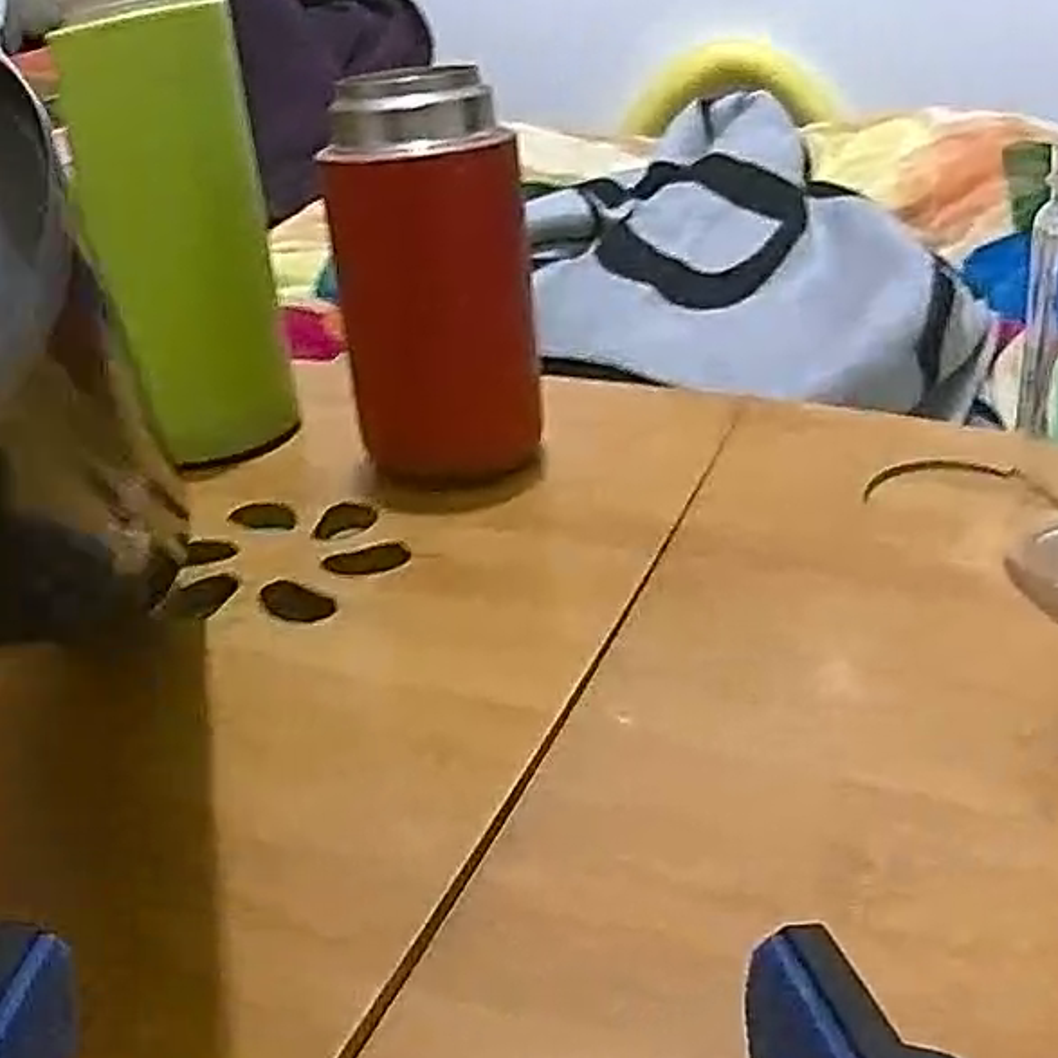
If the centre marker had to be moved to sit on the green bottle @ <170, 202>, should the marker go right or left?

left

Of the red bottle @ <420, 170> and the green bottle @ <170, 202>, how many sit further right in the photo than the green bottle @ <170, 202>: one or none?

one

